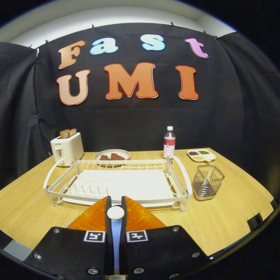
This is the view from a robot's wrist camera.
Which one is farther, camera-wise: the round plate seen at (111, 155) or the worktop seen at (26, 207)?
round plate
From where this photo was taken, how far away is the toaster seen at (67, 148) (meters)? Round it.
0.53
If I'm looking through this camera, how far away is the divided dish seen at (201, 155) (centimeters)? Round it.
67
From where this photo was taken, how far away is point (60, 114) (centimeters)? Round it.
82
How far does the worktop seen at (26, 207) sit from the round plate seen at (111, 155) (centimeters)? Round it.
54
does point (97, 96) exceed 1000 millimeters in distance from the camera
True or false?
false
